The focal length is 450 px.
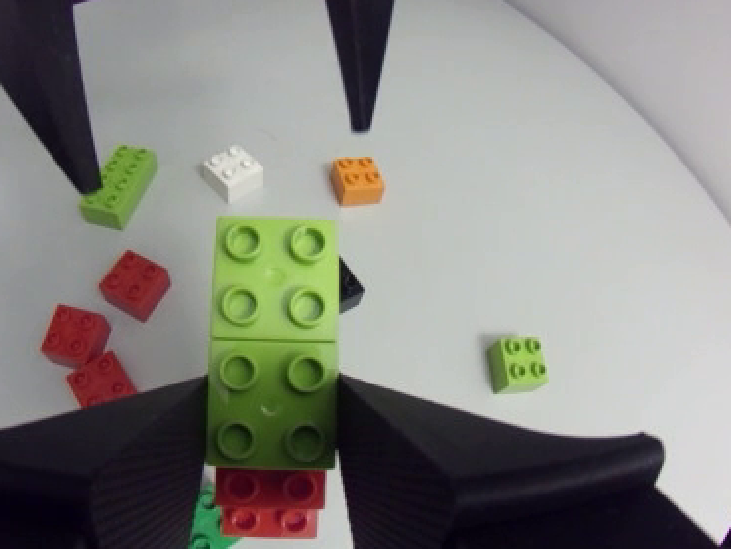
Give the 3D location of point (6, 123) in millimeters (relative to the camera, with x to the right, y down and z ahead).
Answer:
(-326, -144, 304)

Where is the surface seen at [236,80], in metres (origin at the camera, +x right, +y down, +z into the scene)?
(-0.116, -0.185, 0.387)

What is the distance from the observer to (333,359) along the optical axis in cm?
11.1

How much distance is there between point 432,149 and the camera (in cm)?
38.4

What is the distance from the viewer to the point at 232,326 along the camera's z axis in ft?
0.355

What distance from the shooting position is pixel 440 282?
0.310 metres

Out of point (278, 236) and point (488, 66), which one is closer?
point (278, 236)

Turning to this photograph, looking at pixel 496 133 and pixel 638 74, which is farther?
pixel 638 74

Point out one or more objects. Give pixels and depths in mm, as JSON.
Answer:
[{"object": "red brick", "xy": [264, 500], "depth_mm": 112}, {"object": "lime brick", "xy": [270, 339], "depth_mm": 109}]

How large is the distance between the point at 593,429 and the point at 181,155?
367 millimetres

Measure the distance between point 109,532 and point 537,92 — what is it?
0.578 m

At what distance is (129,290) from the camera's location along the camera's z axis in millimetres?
231

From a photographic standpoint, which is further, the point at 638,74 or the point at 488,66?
the point at 638,74

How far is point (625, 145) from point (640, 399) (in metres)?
0.338

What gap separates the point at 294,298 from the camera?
0.110 meters

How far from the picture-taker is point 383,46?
95mm

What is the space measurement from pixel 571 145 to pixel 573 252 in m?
0.159

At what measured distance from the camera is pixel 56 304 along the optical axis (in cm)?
23.5
